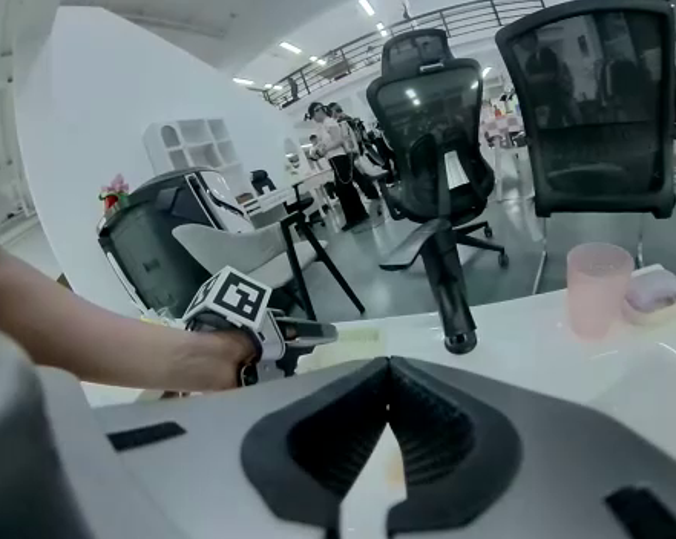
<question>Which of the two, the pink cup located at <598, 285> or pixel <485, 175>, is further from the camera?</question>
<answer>Pixel <485, 175></answer>
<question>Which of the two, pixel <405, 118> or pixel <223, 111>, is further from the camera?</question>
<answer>Pixel <223, 111></answer>
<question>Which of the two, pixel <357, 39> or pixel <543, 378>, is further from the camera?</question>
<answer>Pixel <357, 39></answer>
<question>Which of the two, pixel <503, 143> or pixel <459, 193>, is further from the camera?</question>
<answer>Pixel <503, 143></answer>
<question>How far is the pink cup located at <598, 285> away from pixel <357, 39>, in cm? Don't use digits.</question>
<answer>Six hundred seventy-three centimetres</answer>
